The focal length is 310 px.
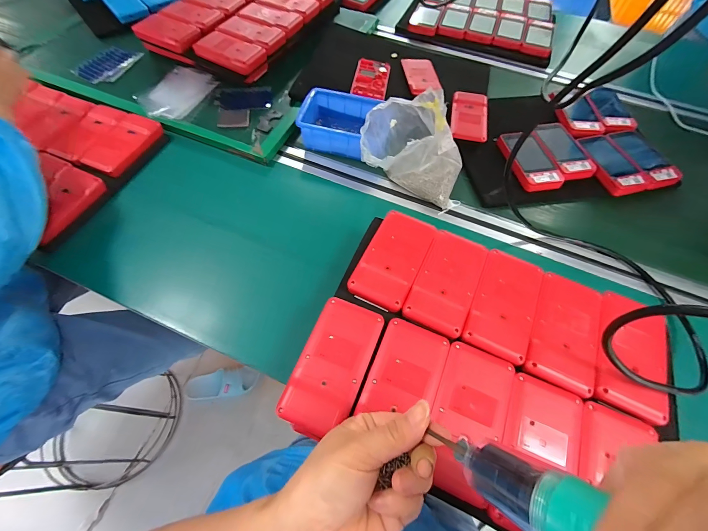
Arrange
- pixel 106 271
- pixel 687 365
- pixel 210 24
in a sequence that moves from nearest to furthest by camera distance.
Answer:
pixel 687 365 < pixel 106 271 < pixel 210 24

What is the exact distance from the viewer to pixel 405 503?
0.198 meters

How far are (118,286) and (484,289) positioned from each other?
0.485m

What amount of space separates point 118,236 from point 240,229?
17.8 centimetres

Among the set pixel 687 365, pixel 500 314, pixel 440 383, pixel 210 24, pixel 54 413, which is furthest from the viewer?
pixel 210 24

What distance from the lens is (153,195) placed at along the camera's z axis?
1.618 feet

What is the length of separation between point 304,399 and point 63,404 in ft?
1.579

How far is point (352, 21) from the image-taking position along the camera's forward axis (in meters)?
0.701

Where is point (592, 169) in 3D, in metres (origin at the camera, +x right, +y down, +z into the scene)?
(0.386, -0.156, 0.502)

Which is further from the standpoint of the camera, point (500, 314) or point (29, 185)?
point (29, 185)

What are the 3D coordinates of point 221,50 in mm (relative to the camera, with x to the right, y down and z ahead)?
(-233, -376, 544)

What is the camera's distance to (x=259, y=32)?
0.573m

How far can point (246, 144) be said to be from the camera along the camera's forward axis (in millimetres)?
508

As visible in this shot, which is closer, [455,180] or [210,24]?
[455,180]

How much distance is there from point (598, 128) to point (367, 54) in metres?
0.458

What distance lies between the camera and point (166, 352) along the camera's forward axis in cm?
58.2

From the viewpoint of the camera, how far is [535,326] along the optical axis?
12.32 inches

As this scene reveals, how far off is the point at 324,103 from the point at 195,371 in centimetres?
98.4

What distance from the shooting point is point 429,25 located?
70.8cm

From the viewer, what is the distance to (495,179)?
0.505 metres

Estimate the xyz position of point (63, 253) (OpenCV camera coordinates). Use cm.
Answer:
(-39.8, -1.7, 42.5)

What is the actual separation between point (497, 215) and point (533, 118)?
0.234 meters

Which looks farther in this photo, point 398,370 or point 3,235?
point 3,235
